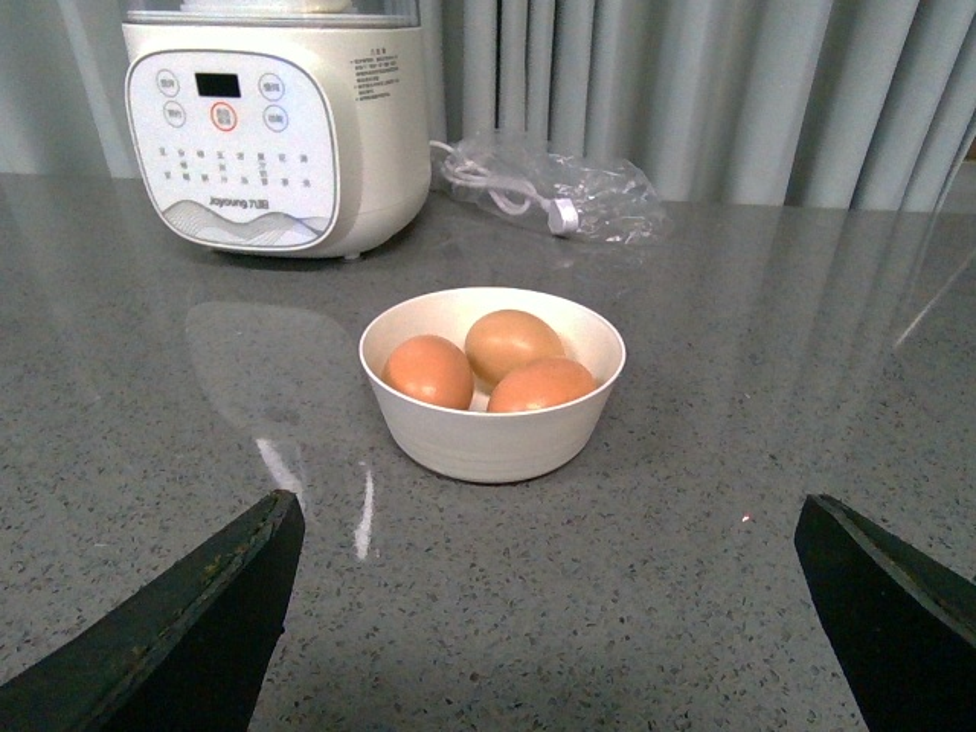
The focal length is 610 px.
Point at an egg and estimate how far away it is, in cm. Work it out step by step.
Position in the image: (429, 369)
Edges: (391, 355), (473, 383)
Apparent size = √((473 − 391)² + (383 − 355)²) = 87 px
True size ≈ 3.9 cm
Distance = focal length × true size / apparent size = 610 × 3.9 / 87 = 27.3 cm
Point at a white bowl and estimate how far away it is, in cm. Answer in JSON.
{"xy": [476, 446], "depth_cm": 23.9}
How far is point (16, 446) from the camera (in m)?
0.280
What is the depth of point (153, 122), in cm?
40.9
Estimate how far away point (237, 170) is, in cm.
41.6
